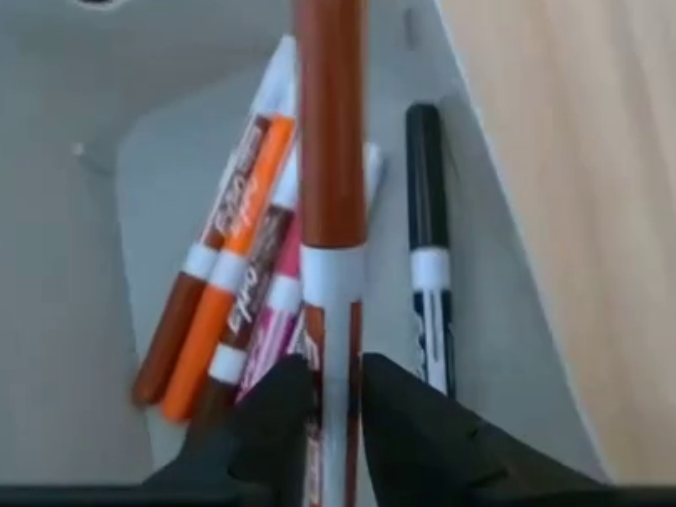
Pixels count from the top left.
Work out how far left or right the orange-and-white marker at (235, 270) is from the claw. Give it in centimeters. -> Left 2.7 centimeters.
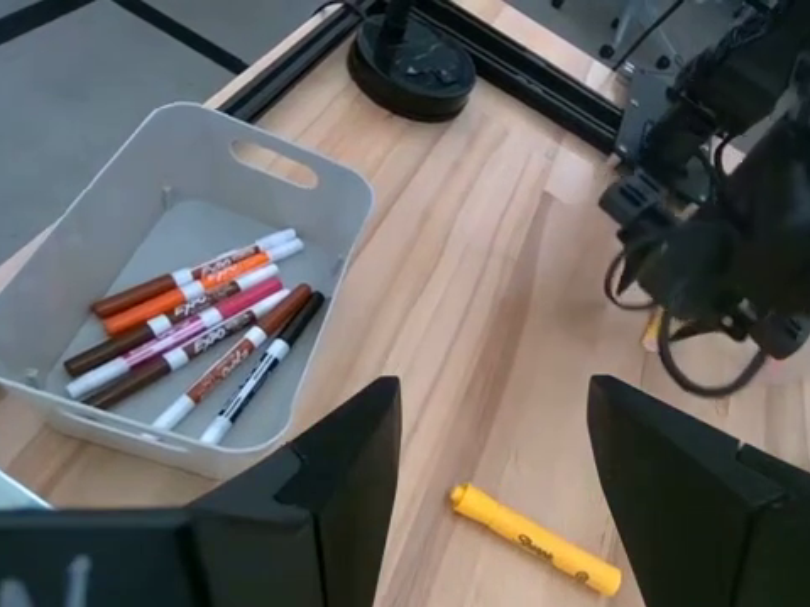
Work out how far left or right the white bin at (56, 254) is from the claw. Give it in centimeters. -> Left 20.4 centimeters.
